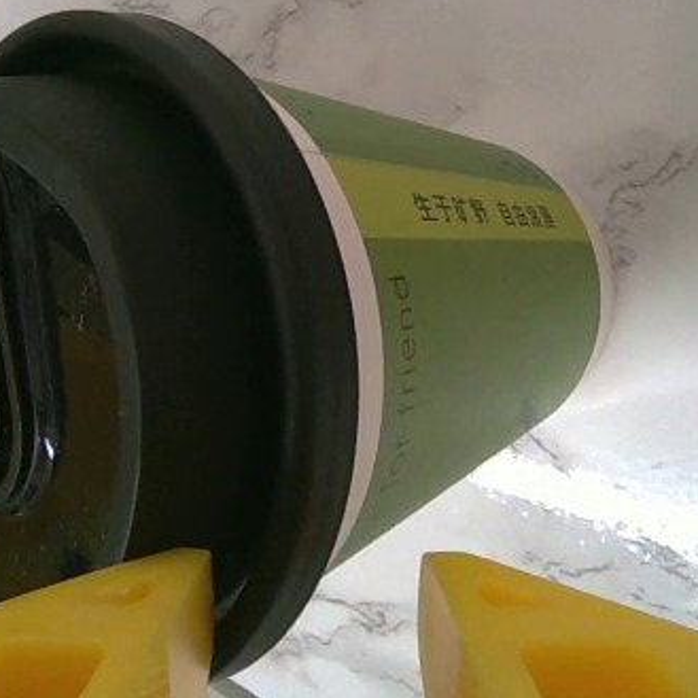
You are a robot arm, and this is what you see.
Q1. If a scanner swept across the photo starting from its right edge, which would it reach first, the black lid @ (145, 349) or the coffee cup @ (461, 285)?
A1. the coffee cup

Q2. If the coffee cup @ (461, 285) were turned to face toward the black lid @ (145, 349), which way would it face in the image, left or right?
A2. left

